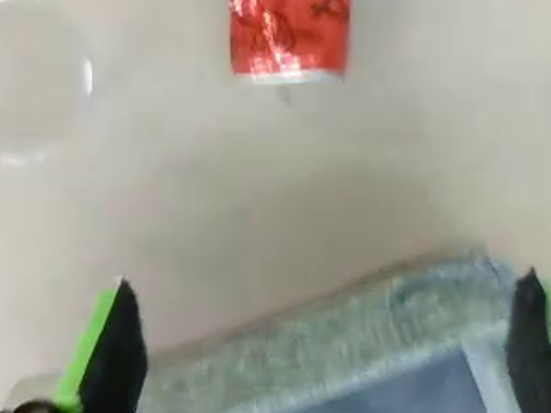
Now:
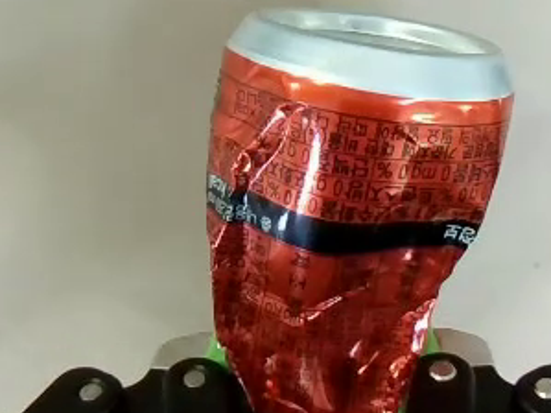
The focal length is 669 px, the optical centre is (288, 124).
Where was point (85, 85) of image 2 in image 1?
out of view
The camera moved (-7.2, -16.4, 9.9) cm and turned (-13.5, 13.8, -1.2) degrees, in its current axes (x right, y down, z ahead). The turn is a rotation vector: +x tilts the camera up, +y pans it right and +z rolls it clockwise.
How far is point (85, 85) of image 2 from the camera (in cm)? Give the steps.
In image 1: out of view, so can't triangulate
Depth ≈ 16.2 cm
